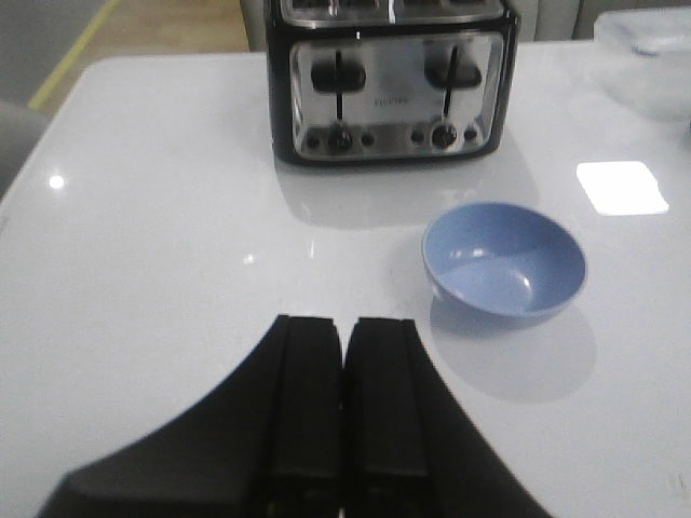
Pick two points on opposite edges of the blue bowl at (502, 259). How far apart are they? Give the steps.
True size ≈ 13.2 cm
Edge pixels: (423, 236), (583, 282)
Size in the image = √((583 - 423)² + (282 - 236)²) = 166 px
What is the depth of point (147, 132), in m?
0.67
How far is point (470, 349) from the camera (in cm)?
44.2
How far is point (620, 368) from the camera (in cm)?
42.7
